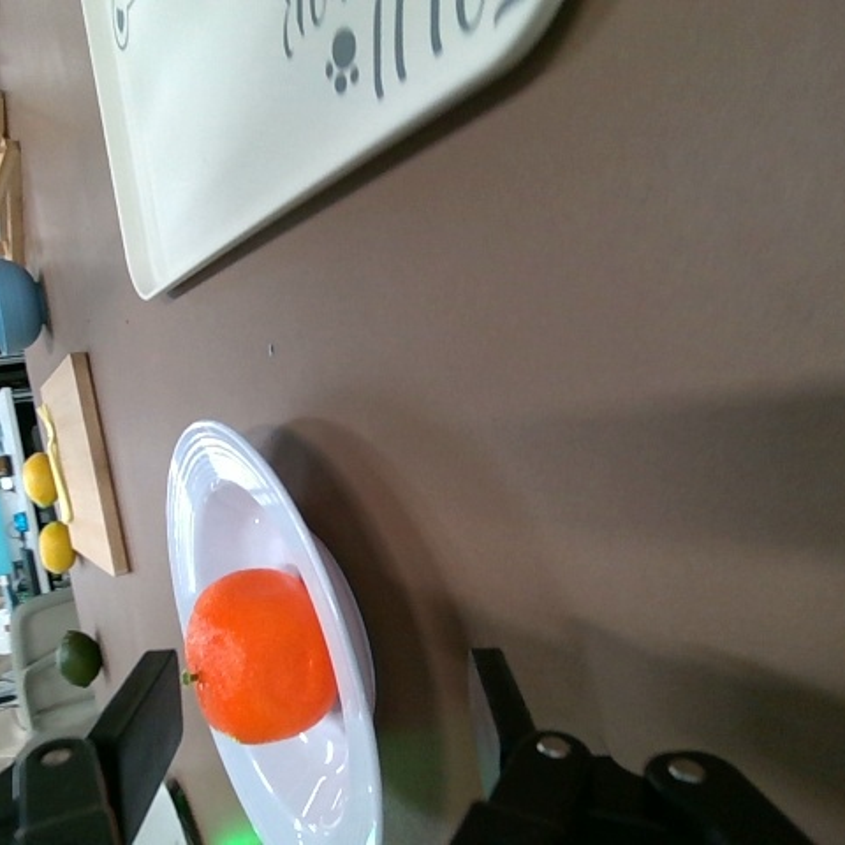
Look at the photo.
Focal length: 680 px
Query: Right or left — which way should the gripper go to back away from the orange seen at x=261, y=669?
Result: right
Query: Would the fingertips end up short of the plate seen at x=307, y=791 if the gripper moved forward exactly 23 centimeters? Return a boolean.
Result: False
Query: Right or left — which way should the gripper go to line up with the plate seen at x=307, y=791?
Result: left
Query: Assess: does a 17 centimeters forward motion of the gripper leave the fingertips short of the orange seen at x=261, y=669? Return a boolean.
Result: False
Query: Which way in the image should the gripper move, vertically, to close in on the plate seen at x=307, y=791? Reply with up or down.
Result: down
